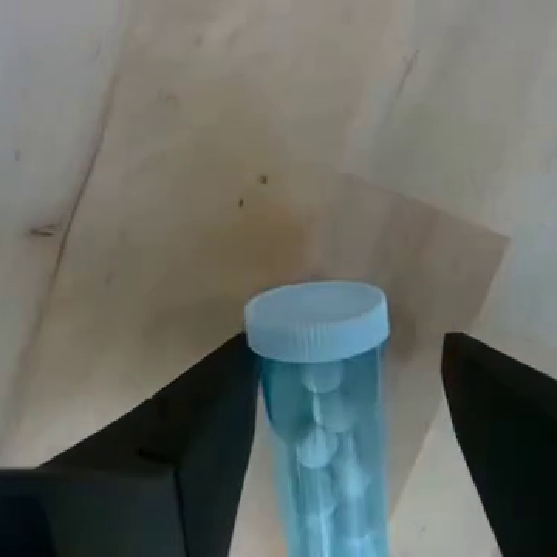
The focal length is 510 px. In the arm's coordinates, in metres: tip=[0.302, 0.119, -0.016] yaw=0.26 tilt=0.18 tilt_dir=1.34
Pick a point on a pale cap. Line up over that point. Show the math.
Pale cap: pixel (316, 322)
Where the gripper would land: (362, 361)
Gap right in the picture ~ -0.012 m
Gap up in the picture ~ 0.014 m
Picture right, in the arm's axes = (cos(yaw), sin(yaw)) = (cos(0.26), sin(0.26)) = (0.966, 0.257)
Picture up, in the arm's axes = (-sin(yaw), cos(yaw)) = (-0.257, 0.966)
Move = gap right * picture right + gap up * picture up = -0.012 * (0.966, 0.257) + 0.014 * (-0.257, 0.966) = (-0.015, 0.010) m
Target = tip + move = (0.302, 0.119) + (-0.015, 0.010) = (0.287, 0.129) m
Length of the move = sqrt((-0.015)**2 + 0.010**2) = 0.018 m
Lined up to begin with (within 0.02 m)? 0.018 < 0.02, so yes
